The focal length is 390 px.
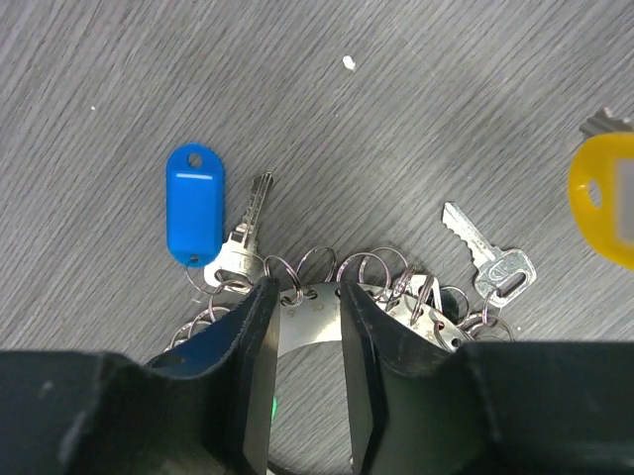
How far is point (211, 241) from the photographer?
6.00 inches

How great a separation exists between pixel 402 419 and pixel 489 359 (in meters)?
0.027

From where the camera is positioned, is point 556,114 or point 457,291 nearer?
point 556,114

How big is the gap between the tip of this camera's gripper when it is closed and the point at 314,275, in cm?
1.5

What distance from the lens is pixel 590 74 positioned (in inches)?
5.51

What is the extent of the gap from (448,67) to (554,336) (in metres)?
0.126

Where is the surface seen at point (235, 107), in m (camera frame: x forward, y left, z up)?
(0.143, 0.030, 0.049)

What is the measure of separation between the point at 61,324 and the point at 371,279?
138 mm

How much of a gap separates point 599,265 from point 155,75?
0.193 meters

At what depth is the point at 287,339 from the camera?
0.166 metres

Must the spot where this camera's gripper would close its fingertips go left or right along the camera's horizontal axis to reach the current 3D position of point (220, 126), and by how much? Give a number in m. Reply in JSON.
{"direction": "left", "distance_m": 0.033}

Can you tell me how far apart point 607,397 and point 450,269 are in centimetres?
13.5

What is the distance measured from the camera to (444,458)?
1.75 inches

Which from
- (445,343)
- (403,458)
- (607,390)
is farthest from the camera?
(445,343)

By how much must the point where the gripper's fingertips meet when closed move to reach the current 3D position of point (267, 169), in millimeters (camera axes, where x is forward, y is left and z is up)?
(1, 16, 45)

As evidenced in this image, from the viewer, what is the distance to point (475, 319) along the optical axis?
0.556 ft

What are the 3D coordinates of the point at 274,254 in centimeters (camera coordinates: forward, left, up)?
(16.1, 1.8, -0.6)

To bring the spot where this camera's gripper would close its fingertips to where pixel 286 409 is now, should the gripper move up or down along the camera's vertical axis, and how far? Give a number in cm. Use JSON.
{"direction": "down", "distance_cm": 6.3}

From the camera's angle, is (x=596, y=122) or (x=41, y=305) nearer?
(x=596, y=122)

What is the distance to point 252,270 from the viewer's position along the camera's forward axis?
0.531 feet

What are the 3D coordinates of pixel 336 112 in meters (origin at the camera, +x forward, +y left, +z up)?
(0.144, -0.007, 0.047)

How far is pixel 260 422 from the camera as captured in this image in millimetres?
100

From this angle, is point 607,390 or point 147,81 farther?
point 147,81

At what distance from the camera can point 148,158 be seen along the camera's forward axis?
0.488ft

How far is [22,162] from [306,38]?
11.9cm

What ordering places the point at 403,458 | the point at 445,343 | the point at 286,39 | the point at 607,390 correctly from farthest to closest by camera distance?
the point at 445,343 > the point at 286,39 > the point at 403,458 > the point at 607,390

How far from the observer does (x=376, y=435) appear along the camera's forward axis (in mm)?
71
